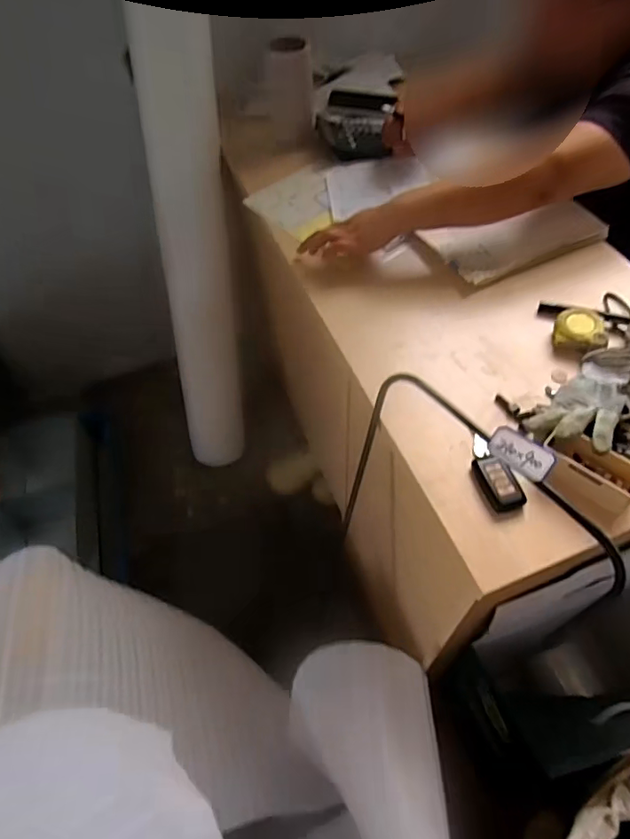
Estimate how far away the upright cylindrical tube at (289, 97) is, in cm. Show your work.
Opposite edges: (287, 36), (292, 143)
Actual span: about 19.8 cm
Span in pixels = sqrt((292 - 287)^2 + (143 - 36)^2) = 107 px
Focal length: about 540 px
Distance = focal length * actual span / span in pixels = 540 * 19.8 / 107 = 99.9 cm
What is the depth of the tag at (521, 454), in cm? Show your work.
Opposite edges: (490, 438), (550, 471)
Actual span: about 7.0 cm
Span in pixels = sqrt((550 - 490)^2 + (471 - 438)^2) = 68 px
Distance = focal length * actual span / span in pixels = 540 * 7.0 / 68 = 55.6 cm
